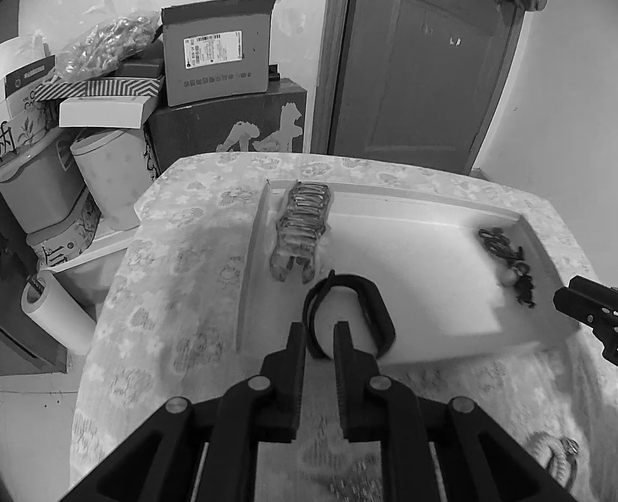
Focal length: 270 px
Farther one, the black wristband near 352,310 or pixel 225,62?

pixel 225,62

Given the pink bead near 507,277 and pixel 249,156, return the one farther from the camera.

pixel 249,156

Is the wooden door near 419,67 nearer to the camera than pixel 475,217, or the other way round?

pixel 475,217

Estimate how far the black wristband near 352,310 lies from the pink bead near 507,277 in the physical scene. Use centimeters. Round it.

15

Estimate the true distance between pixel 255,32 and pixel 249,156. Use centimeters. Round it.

40

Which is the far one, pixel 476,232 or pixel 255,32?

pixel 255,32

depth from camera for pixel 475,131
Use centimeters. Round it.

101

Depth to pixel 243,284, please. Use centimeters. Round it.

15

